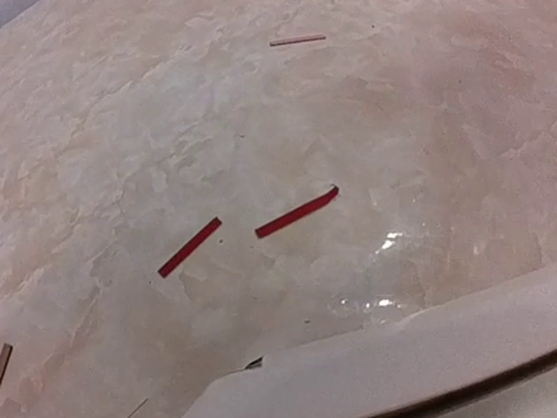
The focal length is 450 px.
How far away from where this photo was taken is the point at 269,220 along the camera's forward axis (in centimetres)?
19.4

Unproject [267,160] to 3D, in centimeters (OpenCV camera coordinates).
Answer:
(-0.5, -2.3, 21.4)

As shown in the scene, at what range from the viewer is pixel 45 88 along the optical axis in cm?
27.4

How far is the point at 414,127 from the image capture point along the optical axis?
0.218m

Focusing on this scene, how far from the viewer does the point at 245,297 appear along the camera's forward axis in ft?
0.573

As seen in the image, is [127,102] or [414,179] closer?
[414,179]

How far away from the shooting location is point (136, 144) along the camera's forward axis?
230 mm

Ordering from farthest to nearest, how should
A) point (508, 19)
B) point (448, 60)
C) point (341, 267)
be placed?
1. point (508, 19)
2. point (448, 60)
3. point (341, 267)

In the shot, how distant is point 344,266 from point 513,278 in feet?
0.234

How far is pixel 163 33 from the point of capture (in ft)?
0.957

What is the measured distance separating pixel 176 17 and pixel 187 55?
2.13 inches

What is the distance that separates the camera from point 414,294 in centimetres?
16.8

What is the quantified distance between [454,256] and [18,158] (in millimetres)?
242

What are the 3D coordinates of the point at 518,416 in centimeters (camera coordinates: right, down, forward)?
(8.7, 7.4, 13.4)

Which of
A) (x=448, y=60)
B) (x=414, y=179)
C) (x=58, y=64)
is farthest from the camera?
(x=58, y=64)

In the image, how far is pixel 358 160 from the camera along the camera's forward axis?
0.685 feet

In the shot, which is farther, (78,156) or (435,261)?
(78,156)

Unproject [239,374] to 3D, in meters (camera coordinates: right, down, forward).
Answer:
(-0.014, 0.058, 0.150)

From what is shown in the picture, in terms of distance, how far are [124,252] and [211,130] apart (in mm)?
79

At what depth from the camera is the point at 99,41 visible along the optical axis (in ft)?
0.983

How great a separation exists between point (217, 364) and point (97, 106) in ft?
0.580

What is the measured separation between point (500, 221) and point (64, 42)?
323 millimetres

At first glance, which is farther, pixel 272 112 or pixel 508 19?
pixel 508 19
